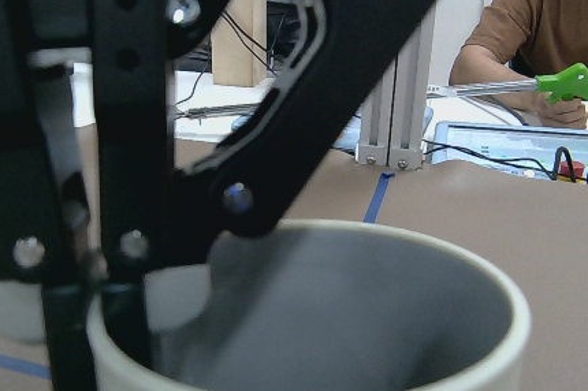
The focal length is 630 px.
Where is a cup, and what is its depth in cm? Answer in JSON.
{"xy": [337, 375], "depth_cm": 16.7}
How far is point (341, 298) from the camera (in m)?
0.17
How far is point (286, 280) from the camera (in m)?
0.17
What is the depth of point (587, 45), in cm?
136.0
